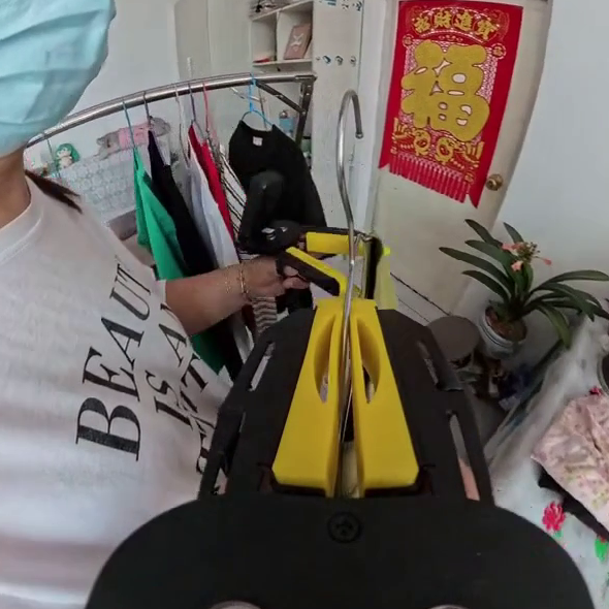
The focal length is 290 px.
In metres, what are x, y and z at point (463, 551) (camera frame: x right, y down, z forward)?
(0.028, 0.045, 0.036)

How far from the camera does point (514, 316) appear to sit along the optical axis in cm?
105.1

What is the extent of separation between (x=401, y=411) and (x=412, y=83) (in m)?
1.660

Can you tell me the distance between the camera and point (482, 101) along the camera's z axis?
37.80 inches

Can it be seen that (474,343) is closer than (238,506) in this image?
No

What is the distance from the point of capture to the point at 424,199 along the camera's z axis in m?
1.489

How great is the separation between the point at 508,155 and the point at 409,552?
1.498 metres

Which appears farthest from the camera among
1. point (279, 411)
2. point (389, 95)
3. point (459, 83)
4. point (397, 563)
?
point (389, 95)

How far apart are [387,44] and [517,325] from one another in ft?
4.959

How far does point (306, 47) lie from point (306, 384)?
1.827m

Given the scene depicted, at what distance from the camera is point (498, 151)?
1.033m

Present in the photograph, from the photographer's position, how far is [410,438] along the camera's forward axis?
0.064 m

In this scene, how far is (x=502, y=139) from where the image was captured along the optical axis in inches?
39.05

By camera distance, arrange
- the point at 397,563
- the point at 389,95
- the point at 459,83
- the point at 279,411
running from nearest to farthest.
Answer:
the point at 397,563, the point at 279,411, the point at 459,83, the point at 389,95

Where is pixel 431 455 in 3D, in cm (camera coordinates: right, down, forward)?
(3.0, 3.6, 5.9)

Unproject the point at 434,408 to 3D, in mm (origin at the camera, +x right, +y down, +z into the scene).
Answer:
(34, 28, 70)

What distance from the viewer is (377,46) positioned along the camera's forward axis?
1.096 m

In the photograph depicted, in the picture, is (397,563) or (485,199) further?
(485,199)

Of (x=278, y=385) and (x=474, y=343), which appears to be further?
(x=474, y=343)

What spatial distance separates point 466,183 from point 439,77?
0.546 metres

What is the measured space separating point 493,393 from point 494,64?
157.8 cm

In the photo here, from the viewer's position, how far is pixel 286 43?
1.268 m

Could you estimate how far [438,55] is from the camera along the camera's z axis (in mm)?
966
